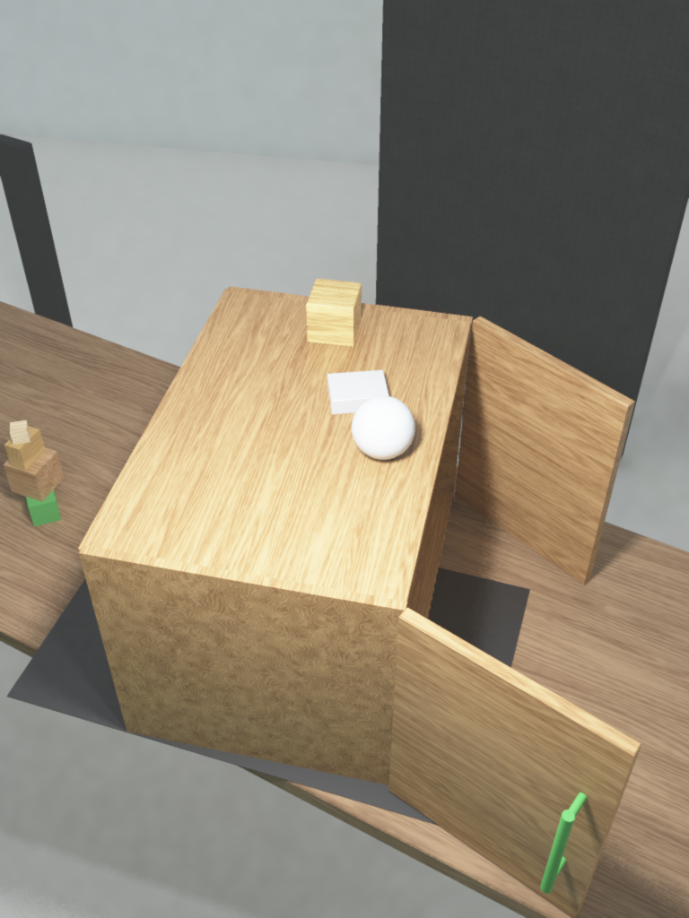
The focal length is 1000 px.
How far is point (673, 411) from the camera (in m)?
2.924
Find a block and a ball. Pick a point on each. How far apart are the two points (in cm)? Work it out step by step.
Block: pixel (25, 450), depth ≈ 136.6 cm
Ball: pixel (383, 428), depth ≈ 102.1 cm
Offset in the image plane ≈ 47.5 cm
Depth offset = 136.6 - 102.1 = 34.5 cm
Total distance = sqrt(offset in the image plane^2 + depth offset^2) = sqrt(47.5^2 + 34.5^2) = 58.7 cm
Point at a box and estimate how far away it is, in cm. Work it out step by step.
Position in the image: (354, 389)
Edge pixels: (329, 394), (387, 390)
Size in pixels = sqrt((387 - 329)^2 + (394 - 390)^2) = 58 px
True size ≈ 6.5 cm
Distance = focal length * true size / size in pixels = 1000 * 6.5 / 58 = 112.1 cm
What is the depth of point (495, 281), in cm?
256.5
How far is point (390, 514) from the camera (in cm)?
100.7
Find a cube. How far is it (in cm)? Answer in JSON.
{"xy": [20, 432], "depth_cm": 134.9}
